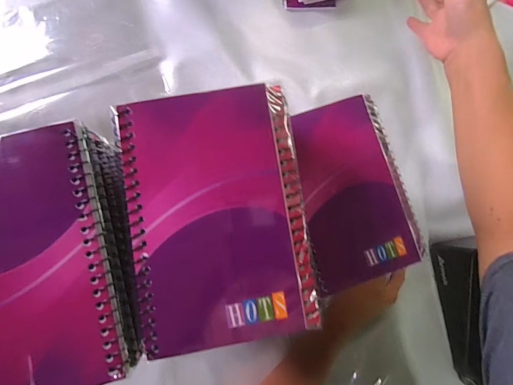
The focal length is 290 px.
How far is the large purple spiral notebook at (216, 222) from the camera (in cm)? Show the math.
Edges: (197, 92), (234, 344)
Physical span ≈ 13.5 cm
Span in pixels = √((234 − 197)² + (344 − 92)²) = 255 px
Distance = focal length × physical span ÷ span in pixels = 290 × 13.5 ÷ 255 = 15.4 cm
